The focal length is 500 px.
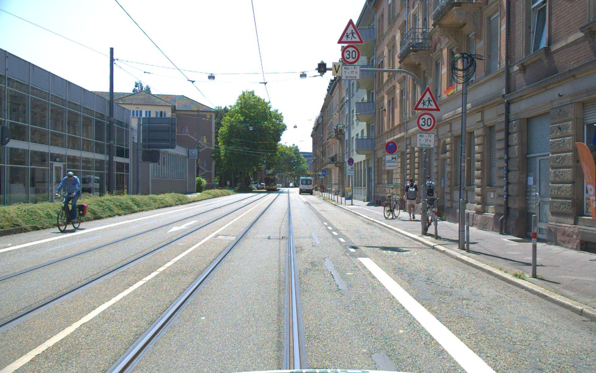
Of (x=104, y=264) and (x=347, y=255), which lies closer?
(x=104, y=264)

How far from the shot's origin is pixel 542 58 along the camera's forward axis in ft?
43.7

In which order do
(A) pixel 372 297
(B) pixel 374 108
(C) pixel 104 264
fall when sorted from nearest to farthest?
(A) pixel 372 297 → (C) pixel 104 264 → (B) pixel 374 108

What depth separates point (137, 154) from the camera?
42.9 meters

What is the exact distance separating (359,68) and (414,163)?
515 inches

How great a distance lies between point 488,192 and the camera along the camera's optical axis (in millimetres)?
17339

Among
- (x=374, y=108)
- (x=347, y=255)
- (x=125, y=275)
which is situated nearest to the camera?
(x=125, y=275)

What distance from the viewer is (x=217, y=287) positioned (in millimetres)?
7436

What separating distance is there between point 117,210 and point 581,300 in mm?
20731

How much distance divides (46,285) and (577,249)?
11.0m

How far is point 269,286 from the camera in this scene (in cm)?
774

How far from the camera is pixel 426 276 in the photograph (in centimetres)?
888

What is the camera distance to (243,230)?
16763 mm

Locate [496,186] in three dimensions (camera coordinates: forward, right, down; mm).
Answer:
(16438, 6360, 107)

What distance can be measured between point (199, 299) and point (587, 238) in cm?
911

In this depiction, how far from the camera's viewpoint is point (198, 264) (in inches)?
384

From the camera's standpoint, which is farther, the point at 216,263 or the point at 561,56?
the point at 561,56

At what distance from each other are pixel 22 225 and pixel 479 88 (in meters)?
15.7

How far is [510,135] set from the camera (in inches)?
607

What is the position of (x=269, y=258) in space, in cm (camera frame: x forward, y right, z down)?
(1060, -71, 151)

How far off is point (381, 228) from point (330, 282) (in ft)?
35.2

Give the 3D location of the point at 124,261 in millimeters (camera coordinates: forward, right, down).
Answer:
(9862, -3515, 1466)

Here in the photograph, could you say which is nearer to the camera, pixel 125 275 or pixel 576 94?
pixel 125 275
